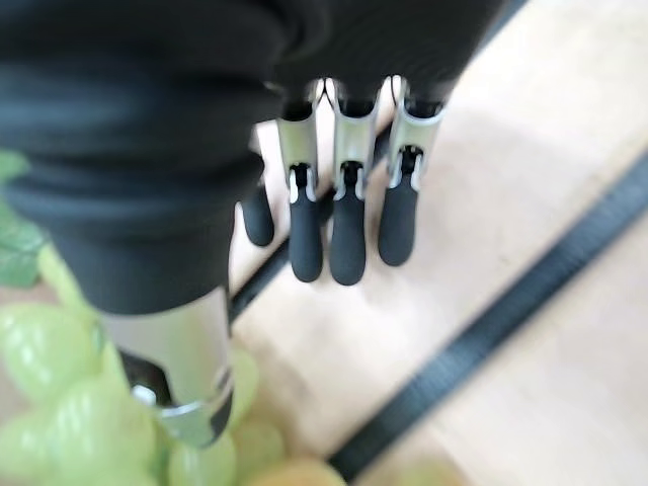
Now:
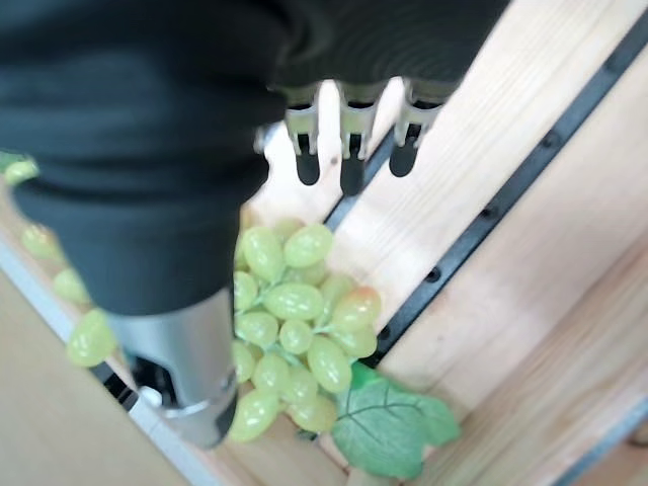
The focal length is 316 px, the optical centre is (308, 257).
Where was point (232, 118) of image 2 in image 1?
on the gripper
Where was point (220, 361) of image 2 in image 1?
on the gripper
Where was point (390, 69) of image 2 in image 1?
on the gripper
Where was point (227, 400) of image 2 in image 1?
on the gripper
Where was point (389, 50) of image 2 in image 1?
on the gripper
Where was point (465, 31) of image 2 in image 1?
on the gripper
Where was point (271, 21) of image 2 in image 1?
on the gripper
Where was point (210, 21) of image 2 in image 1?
on the gripper
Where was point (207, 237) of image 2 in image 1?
on the gripper
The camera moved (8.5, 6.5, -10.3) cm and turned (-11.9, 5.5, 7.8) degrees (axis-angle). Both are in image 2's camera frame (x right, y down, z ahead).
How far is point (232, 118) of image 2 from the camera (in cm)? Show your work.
In image 1: it moves with the camera, so can't triangulate
Depth ≈ 4.5 cm
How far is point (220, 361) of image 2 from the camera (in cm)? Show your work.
In image 1: it moves with the camera, so can't triangulate
Depth ≈ 6.6 cm
